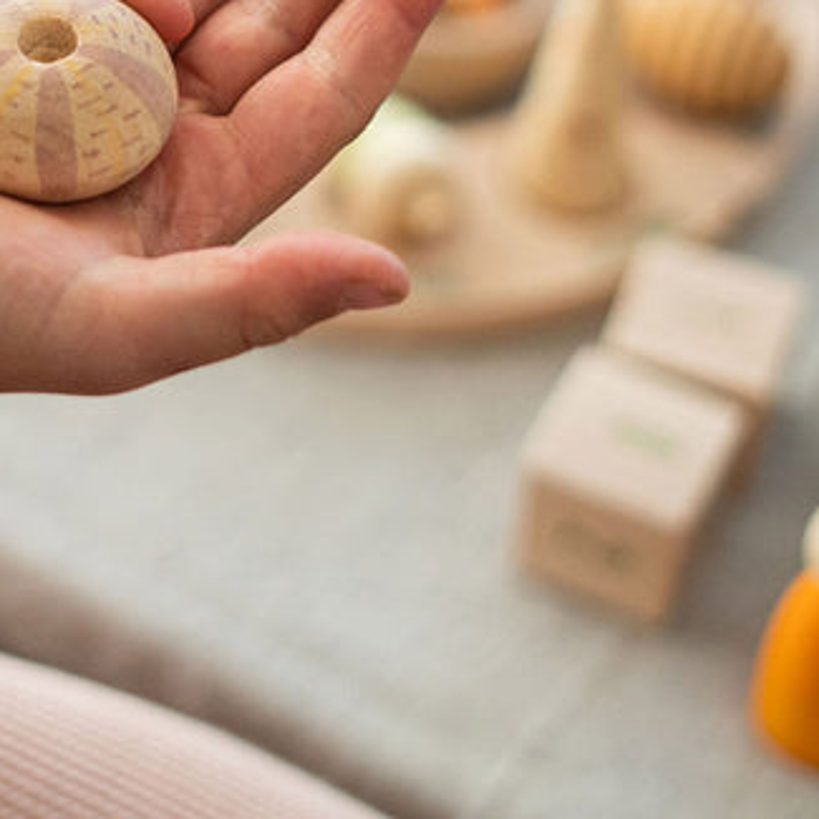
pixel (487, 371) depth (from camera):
62 centimetres
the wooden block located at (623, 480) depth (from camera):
57 centimetres
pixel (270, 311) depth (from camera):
47 centimetres
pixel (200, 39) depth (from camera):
55 centimetres
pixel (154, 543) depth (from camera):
60 centimetres
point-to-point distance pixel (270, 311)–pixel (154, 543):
14 centimetres
